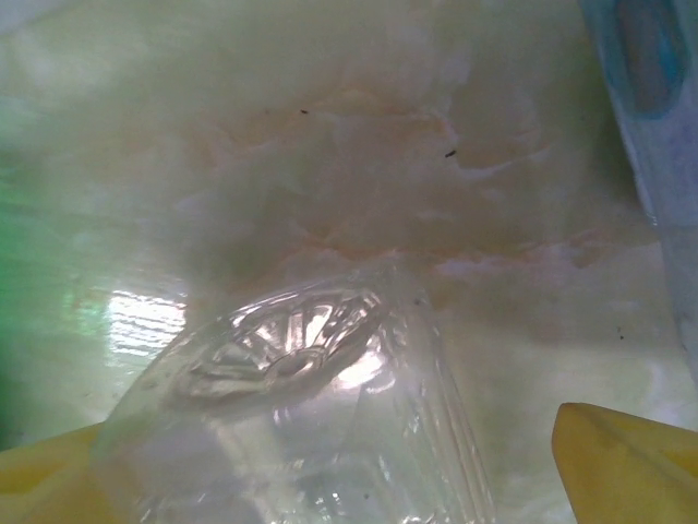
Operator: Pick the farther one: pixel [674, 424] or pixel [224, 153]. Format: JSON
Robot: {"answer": "pixel [674, 424]"}
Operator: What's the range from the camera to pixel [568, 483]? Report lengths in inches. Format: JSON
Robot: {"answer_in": 3.4}
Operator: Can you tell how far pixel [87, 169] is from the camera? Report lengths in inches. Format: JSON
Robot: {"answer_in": 4.0}
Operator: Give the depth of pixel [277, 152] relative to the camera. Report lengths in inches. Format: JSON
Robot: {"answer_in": 3.9}
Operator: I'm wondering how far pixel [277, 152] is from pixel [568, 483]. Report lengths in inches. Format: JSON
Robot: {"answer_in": 3.8}
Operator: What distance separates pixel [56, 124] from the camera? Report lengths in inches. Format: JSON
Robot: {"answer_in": 3.9}
